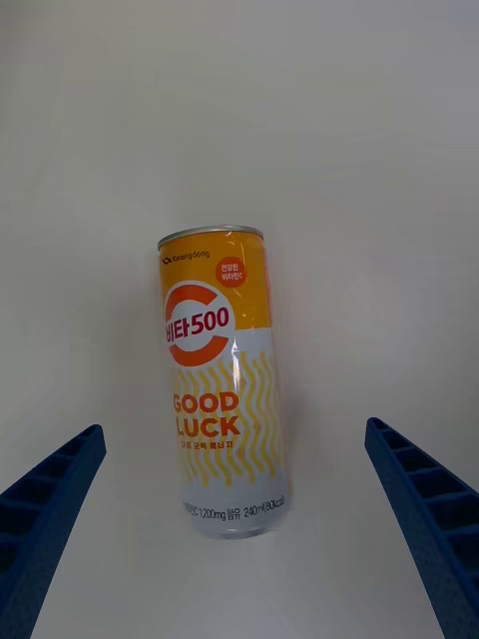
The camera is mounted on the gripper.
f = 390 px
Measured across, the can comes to 46 mm.
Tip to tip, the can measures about 132 mm.
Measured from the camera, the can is 166 mm away.
